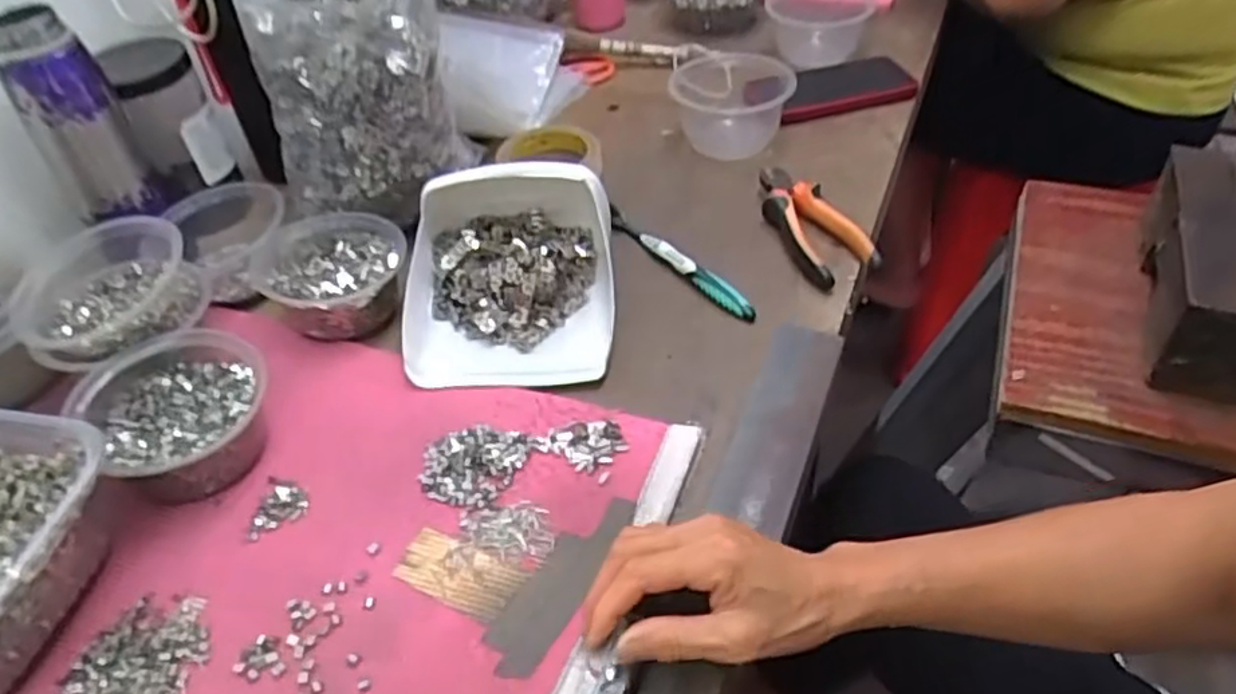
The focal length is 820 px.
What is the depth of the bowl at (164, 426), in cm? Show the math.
Edge pixels: (62, 413), (264, 413)
Real size across the view ≈ 13.1 cm
Size in pixels = 264 - 62 = 202 px
Distance from the camera = focal length * real size / size in pixels = 820 * 13.1 / 202 = 53.2 cm
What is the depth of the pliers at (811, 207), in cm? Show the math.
Edge pixels: (781, 168), (864, 266)
Real size across the view ≈ 10.8 cm
Size in pixels = sqrt((864 - 781)^2 + (266 - 168)^2) = 128 px
Distance from the camera = focal length * real size / size in pixels = 820 * 10.8 / 128 = 69.2 cm
